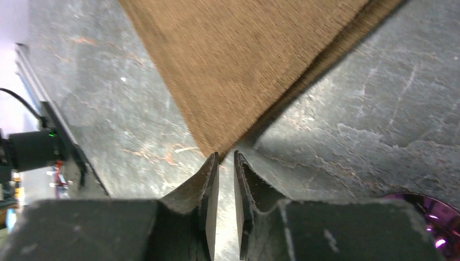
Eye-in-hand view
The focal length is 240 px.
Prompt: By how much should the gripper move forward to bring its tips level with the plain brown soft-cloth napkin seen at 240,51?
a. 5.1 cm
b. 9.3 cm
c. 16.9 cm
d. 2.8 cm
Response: a.

